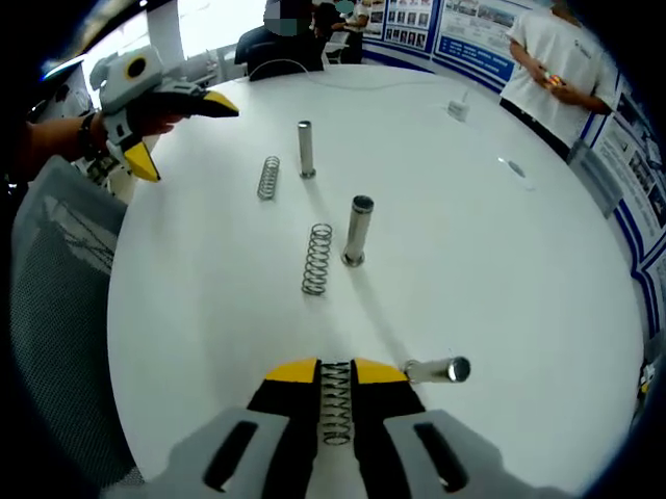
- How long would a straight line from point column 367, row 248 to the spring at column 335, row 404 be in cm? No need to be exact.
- 11 centimeters.
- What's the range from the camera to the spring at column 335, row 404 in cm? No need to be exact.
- 11 centimeters.
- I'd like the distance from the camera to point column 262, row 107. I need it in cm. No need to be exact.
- 31 centimeters.
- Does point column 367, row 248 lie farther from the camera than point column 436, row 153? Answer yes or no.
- No.
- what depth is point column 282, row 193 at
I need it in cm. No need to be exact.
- 19 centimeters.
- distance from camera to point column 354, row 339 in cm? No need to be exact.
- 13 centimeters.
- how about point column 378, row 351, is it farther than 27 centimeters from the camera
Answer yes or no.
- No.
